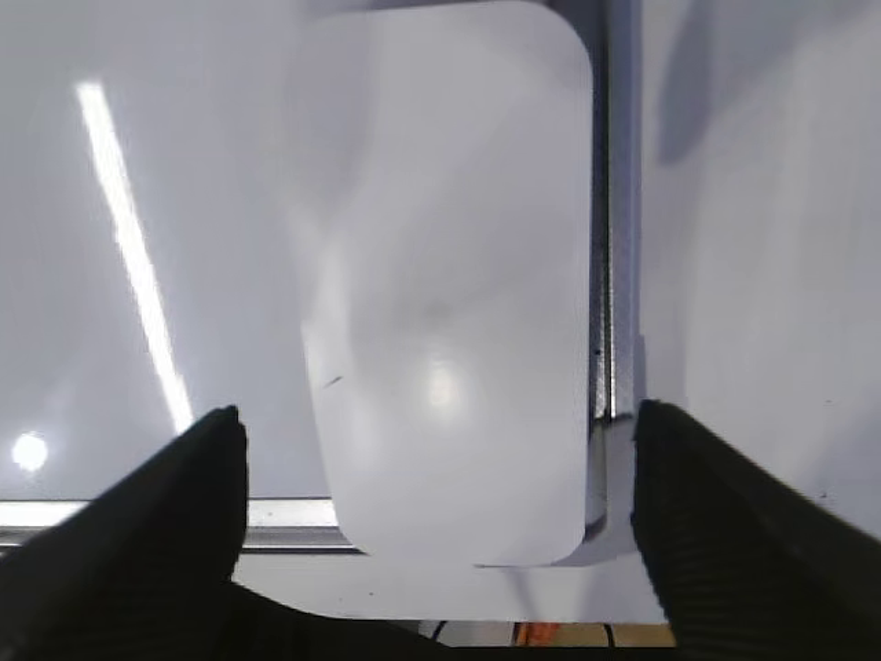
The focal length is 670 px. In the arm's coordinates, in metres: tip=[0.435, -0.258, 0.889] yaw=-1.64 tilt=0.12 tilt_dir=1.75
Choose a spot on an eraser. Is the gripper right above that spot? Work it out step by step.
Eraser: at (442, 277)
Where the gripper would land: (448, 376)
Error right in the image: about -0.003 m
Error up in the image: about 0.023 m
Image right, in the arm's axes = (cos(yaw), sin(yaw)) = (cos(-1.64), sin(-1.64)) = (-0.069, -0.998)
Image up, in the arm's axes = (-sin(yaw), cos(yaw)) = (0.998, -0.069)
Move = error right * image right + error up * image up = -0.003 * (-0.069, -0.998) + 0.023 * (0.998, -0.069) = (0.023, 0.001) m
Target = tip + move = (0.435, -0.258) + (0.023, 0.001) = (0.458, -0.257) m
Length of the move = sqrt(0.023^2 + 0.001^2) = 0.023 m
Lined up (within 0.02 m)? 0.023 >= 0.02, so no
